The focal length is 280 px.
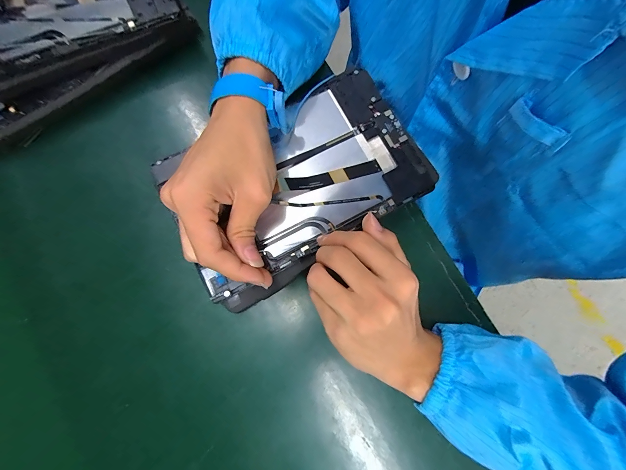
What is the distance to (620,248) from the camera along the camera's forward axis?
184 mm

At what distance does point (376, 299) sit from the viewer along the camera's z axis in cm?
19.7

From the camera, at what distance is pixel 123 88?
30.0cm

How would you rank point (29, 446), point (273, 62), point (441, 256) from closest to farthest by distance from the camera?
point (273, 62)
point (441, 256)
point (29, 446)

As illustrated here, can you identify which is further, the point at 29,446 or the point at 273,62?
the point at 29,446

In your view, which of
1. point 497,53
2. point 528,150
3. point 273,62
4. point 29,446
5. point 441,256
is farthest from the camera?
point 29,446

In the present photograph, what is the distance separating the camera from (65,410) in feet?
1.238

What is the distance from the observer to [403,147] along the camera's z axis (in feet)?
0.937

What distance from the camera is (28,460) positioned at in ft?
1.141

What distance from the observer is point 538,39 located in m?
0.160

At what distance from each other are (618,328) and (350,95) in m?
1.345

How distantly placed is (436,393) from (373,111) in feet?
0.861

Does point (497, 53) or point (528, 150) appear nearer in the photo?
point (497, 53)

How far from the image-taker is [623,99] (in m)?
0.147

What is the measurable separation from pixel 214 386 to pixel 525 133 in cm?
64.6

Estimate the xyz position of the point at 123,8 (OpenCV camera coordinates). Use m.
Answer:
(-0.191, -0.228, 0.286)

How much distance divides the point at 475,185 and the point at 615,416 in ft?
0.669

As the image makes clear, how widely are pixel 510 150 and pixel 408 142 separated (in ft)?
0.305

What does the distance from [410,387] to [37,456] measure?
466 millimetres

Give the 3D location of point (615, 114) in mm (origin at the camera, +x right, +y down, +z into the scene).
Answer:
(163, -65, 153)

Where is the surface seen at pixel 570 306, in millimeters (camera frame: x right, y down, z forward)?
(909, 251, 1002)

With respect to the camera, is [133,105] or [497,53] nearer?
[497,53]

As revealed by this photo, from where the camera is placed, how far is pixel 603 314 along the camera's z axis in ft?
3.354
